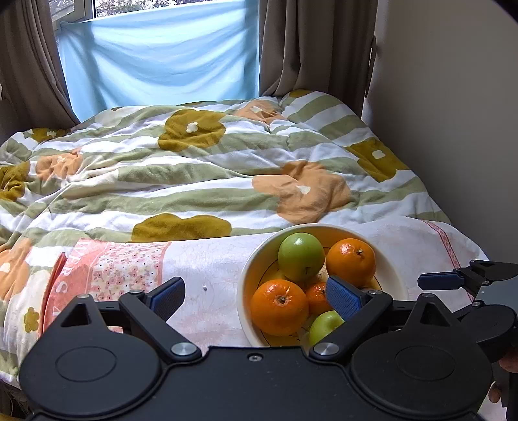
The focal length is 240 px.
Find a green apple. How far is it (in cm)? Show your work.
Pixel: (300, 256)
Opposite edges: (282, 274), (318, 239)
Span in pixels = sqrt((318 - 282)^2 + (274 - 239)^2) = 50 px
Real span: about 5.5 cm
Distance from the camera = focal length * real span / span in pixels = 240 * 5.5 / 50 = 26.4 cm
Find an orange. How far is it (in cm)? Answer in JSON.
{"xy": [351, 262], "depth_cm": 24.7}
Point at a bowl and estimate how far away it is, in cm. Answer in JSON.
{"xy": [393, 275], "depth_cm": 26.0}
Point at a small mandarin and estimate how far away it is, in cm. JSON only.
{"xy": [315, 297], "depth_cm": 23.9}
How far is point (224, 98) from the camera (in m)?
1.259
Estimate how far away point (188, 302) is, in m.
0.266
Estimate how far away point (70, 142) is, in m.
0.839
